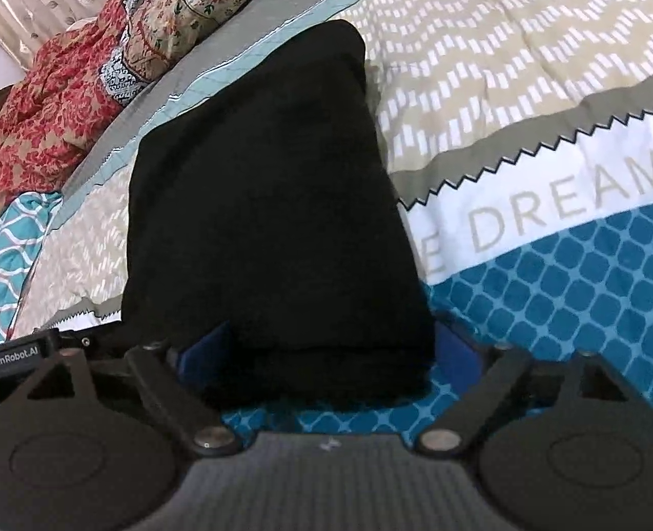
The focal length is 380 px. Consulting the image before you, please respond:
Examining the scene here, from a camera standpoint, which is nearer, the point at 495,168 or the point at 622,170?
the point at 622,170

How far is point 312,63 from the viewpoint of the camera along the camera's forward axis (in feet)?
0.60

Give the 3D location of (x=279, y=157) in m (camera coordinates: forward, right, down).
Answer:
(0.163, -0.021, -0.047)

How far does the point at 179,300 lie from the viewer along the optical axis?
15.7cm

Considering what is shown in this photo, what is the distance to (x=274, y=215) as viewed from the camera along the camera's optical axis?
6.03 inches

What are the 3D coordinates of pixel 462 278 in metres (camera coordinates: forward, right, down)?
(0.142, 0.052, 0.005)

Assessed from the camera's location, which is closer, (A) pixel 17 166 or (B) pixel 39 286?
(B) pixel 39 286

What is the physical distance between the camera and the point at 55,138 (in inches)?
28.71

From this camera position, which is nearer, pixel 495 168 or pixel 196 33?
pixel 495 168

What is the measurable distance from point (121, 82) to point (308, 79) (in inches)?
26.55

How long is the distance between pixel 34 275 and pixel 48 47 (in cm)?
83.4

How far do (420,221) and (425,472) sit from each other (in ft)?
0.42

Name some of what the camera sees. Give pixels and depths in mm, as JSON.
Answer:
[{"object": "teal patterned cloth", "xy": [2, 260], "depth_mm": 647}, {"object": "pants", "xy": [269, 194], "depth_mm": 157}]

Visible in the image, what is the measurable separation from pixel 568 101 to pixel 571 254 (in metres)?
0.08

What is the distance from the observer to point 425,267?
155 mm

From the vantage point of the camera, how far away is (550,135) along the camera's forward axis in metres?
0.14

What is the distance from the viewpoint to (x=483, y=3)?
0.21m

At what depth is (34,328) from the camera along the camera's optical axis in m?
0.46
